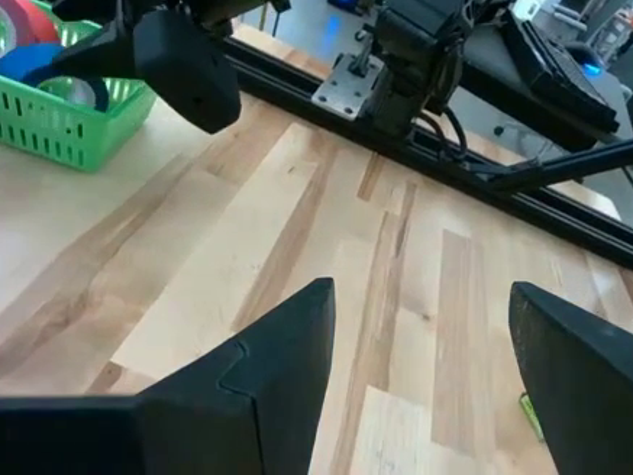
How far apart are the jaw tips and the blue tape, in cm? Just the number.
31.1
